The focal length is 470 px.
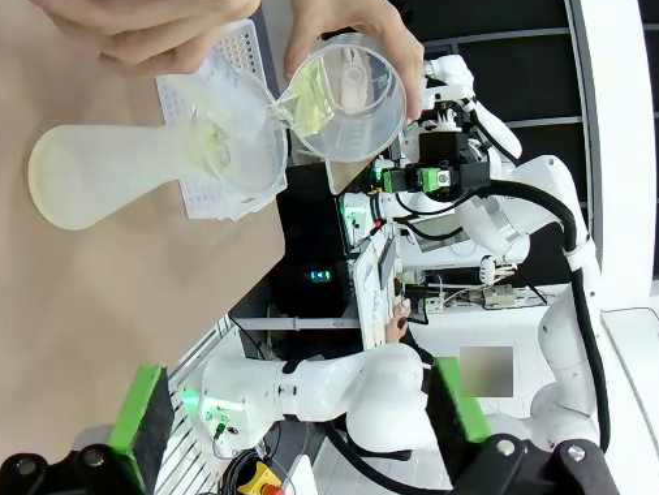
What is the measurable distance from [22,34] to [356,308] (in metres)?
1.86

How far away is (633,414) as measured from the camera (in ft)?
9.45

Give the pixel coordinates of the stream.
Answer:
(279, 116)

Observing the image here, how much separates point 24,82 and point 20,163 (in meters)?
0.08

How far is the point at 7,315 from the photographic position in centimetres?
33.4

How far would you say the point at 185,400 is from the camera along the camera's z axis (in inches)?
30.64

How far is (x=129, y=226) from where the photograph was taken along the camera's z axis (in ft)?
1.66

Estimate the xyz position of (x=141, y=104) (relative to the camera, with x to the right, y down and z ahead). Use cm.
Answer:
(-23.2, -17.8, 53.5)

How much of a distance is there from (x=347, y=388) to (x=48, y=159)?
0.60m

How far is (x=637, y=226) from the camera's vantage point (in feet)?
13.51

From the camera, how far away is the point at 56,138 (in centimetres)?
40.1

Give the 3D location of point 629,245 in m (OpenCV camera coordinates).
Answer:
(3.110, -0.014, 4.194)

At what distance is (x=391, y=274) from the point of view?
250.1 centimetres

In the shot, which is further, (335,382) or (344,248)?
(344,248)

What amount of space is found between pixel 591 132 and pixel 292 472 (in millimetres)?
4363

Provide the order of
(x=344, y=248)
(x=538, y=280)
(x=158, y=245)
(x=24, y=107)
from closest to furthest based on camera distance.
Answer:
1. (x=24, y=107)
2. (x=158, y=245)
3. (x=344, y=248)
4. (x=538, y=280)

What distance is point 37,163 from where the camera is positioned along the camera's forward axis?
37.7cm

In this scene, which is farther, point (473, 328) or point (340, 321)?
point (473, 328)
